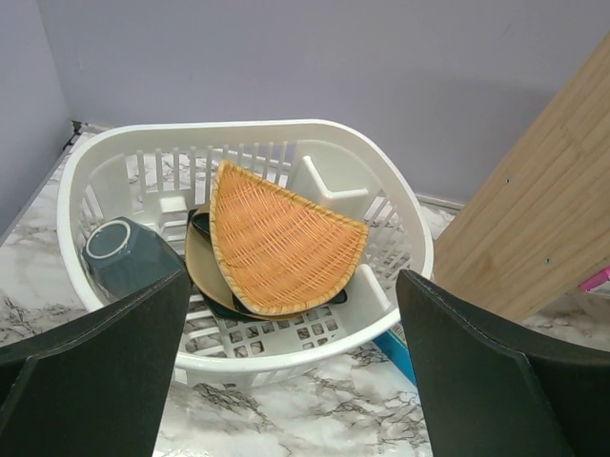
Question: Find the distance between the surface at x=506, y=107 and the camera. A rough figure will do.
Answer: 62 cm

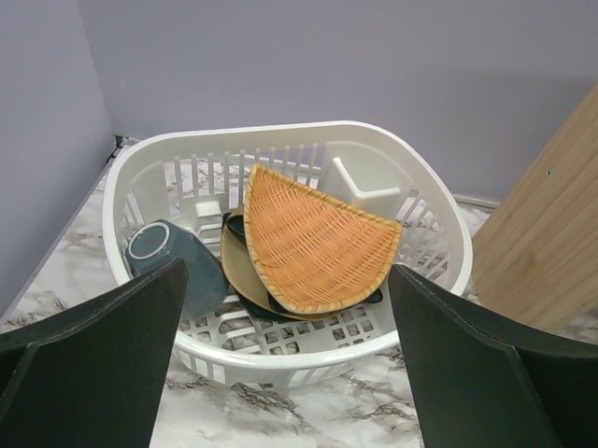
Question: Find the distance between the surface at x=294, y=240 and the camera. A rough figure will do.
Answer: 50 cm

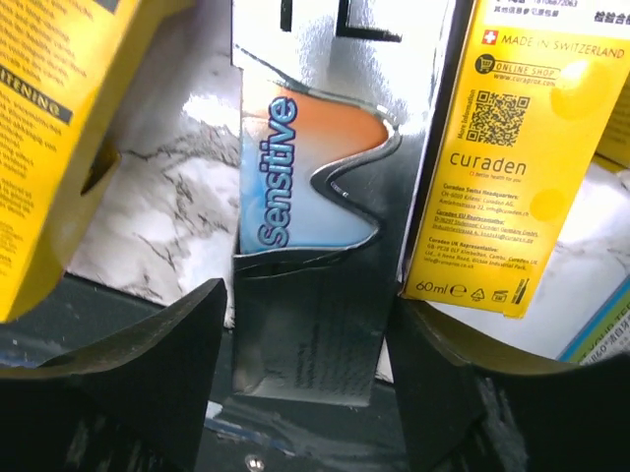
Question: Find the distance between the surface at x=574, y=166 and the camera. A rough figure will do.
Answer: 9 cm

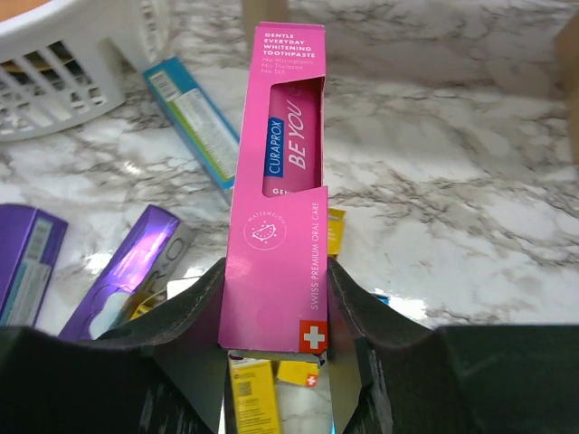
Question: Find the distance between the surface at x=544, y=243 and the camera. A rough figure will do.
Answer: 39 cm

